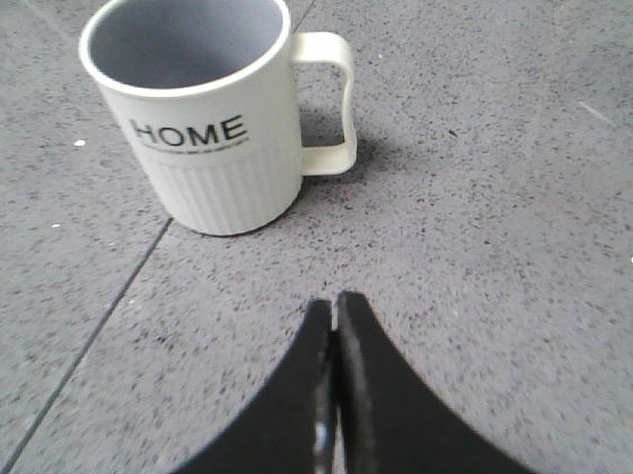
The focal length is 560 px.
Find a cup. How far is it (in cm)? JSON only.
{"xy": [189, 55], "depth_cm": 26.3}
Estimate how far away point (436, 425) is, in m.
0.069
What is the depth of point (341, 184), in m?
0.295
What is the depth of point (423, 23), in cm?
38.1
